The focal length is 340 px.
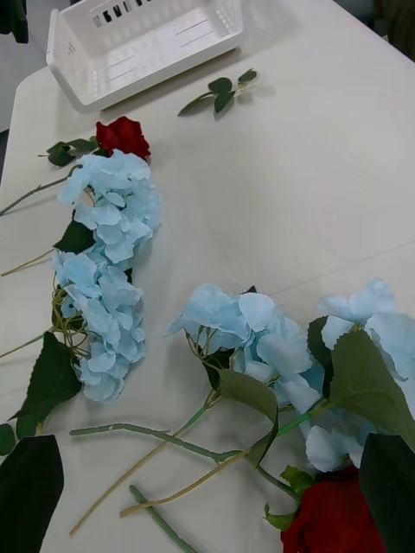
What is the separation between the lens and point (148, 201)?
0.456 meters

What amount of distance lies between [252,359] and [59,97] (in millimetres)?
795

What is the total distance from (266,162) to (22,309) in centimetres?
40.5

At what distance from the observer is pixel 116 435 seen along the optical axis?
1.148 feet

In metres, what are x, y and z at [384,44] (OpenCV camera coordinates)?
(0.281, -0.362, 0.521)

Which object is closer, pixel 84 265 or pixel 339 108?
pixel 84 265

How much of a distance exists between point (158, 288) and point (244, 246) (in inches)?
4.63

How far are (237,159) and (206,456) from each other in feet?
1.272

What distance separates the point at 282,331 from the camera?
10.85 inches

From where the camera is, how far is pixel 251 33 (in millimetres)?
657

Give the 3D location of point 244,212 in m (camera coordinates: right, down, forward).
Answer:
(0.053, -0.085, 0.443)

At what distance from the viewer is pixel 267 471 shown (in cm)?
29.2

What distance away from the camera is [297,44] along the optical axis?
1.939 ft

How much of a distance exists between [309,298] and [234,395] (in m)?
0.129

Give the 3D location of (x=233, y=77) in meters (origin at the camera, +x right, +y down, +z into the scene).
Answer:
(0.055, -0.358, 0.602)

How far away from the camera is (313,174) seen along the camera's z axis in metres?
0.437

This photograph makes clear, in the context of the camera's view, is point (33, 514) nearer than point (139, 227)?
Yes

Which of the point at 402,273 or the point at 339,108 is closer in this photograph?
the point at 402,273

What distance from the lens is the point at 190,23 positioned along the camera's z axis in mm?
734

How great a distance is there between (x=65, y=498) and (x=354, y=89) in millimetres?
631

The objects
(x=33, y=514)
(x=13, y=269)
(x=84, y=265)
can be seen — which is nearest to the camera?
(x=33, y=514)

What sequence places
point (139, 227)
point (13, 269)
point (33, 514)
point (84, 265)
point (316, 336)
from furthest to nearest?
point (13, 269)
point (139, 227)
point (84, 265)
point (316, 336)
point (33, 514)

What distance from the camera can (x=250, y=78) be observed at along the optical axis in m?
0.570
